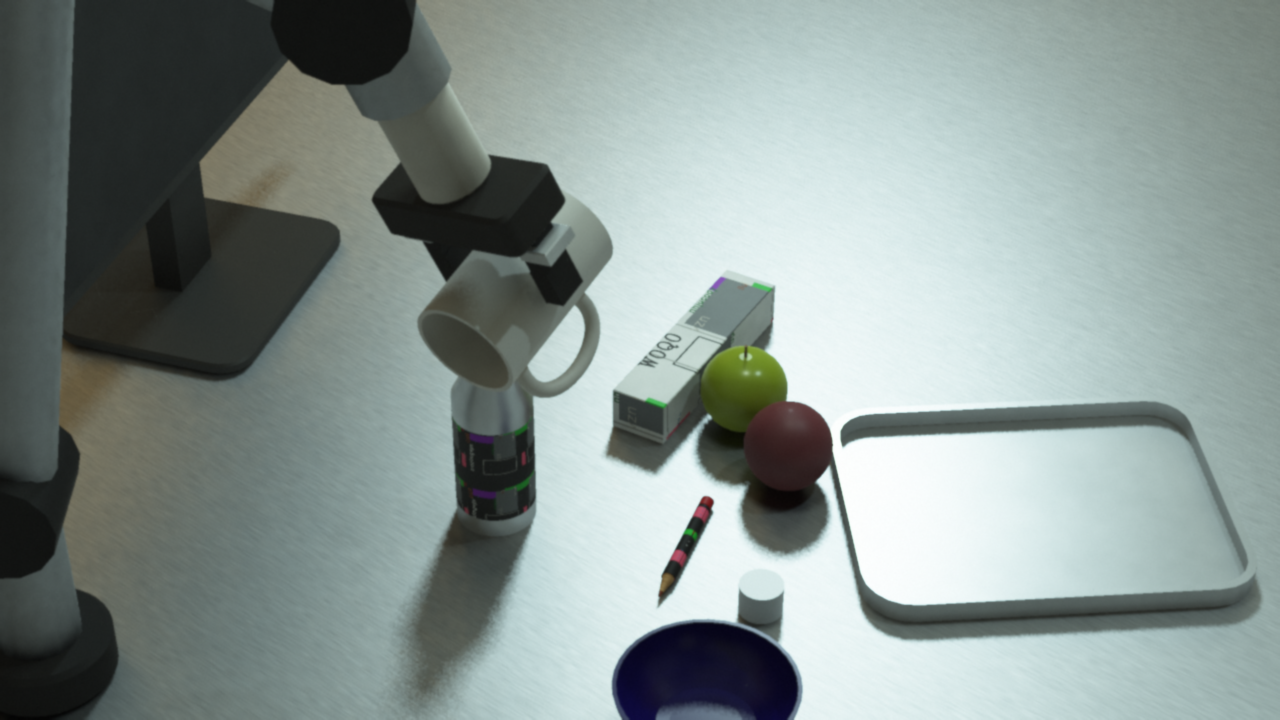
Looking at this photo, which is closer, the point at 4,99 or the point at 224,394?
the point at 4,99

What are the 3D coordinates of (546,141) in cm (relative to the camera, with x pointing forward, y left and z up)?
(211.4, 8.6, 20.0)

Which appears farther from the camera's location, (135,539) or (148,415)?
(148,415)

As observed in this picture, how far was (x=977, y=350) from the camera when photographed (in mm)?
1863

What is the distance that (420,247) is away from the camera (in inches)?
77.79

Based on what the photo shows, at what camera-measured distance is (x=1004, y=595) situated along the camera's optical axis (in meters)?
1.609

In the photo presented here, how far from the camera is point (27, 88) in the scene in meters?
1.265

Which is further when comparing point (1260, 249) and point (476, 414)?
point (1260, 249)

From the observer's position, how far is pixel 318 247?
6.422 ft

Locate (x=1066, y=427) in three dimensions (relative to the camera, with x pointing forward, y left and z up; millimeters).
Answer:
(1780, -329, -52)

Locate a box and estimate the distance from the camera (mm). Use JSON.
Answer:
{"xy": [689, 354], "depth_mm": 1797}

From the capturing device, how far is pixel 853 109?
2.162 m

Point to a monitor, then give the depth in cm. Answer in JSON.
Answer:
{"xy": [149, 173], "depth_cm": 178.5}

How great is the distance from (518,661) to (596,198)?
579mm

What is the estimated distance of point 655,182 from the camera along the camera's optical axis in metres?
2.060

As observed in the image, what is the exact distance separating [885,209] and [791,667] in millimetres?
618

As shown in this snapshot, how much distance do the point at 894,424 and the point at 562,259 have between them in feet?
1.697

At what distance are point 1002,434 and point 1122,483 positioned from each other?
101mm

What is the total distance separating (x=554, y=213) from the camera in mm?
1312
